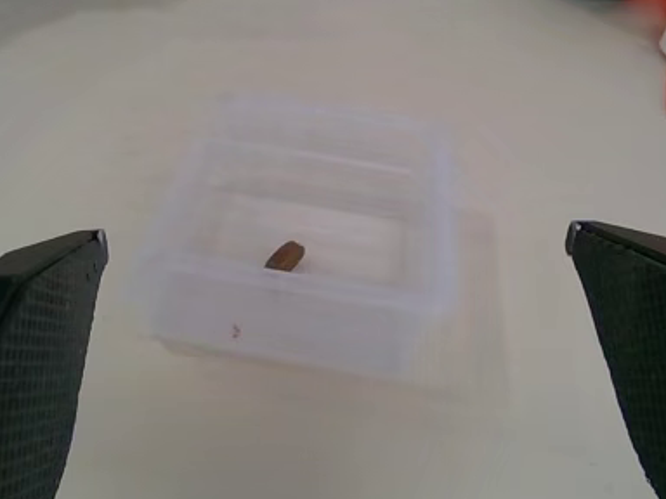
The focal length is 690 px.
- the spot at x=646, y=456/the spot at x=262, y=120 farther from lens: The spot at x=262, y=120.
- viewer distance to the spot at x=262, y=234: 11.1 inches.
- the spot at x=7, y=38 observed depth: 14.3 inches.
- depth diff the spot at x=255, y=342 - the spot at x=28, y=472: 6.5 inches.
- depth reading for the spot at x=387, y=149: 12.3 inches.
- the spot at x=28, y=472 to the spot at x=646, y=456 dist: 2.8 inches.
